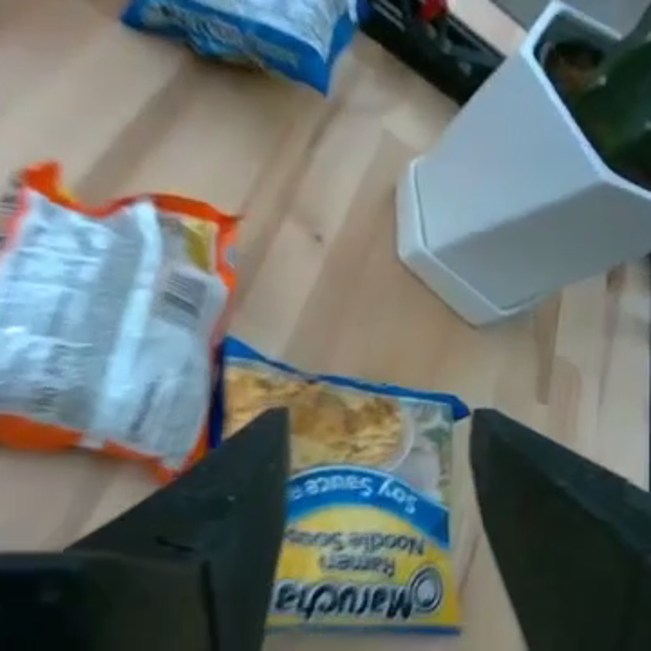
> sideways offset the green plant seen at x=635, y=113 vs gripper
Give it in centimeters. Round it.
14 centimeters to the right to line up with the green plant seen at x=635, y=113.
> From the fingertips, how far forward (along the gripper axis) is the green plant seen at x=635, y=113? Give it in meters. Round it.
Approx. 0.20 meters.
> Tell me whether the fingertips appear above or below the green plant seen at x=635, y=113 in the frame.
The fingertips appear below the green plant seen at x=635, y=113 in the frame.
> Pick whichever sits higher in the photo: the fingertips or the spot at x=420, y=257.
The spot at x=420, y=257 is higher in the photo.
